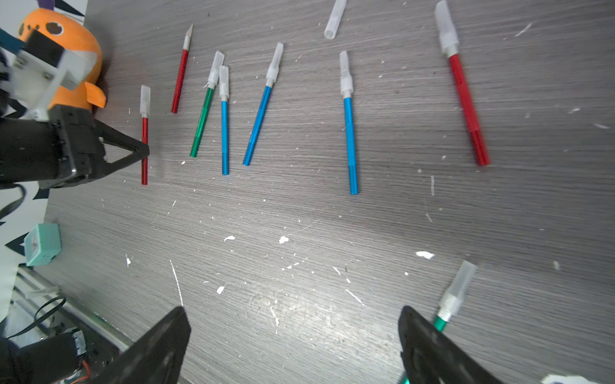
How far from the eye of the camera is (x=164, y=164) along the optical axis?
0.341m

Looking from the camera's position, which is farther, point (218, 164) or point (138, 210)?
point (138, 210)

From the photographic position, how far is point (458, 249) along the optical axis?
178 mm

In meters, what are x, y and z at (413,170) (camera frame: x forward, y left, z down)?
(0.198, -0.107, -0.020)

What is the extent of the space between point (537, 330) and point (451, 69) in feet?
0.666

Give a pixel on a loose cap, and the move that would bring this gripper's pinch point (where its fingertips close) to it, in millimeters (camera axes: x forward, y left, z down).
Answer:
(334, 18), offset (145, -41, -234)

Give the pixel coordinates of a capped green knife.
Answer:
(441, 324)

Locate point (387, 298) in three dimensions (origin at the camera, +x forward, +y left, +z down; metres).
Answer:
(0.196, -0.083, 0.089)

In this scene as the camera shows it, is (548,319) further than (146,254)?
No

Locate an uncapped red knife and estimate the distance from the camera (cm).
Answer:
(179, 79), 33.9 cm

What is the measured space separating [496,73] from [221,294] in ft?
1.148

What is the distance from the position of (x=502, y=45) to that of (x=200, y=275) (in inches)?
15.25

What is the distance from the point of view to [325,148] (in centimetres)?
23.5

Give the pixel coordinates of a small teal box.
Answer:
[41, 244]

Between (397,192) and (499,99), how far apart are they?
0.348 feet

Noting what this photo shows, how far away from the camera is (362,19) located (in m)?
0.232

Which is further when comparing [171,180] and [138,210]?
[138,210]

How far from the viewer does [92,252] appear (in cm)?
39.6

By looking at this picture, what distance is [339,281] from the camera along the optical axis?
0.214m

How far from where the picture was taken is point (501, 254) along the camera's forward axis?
0.167 m

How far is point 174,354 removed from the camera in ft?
0.271
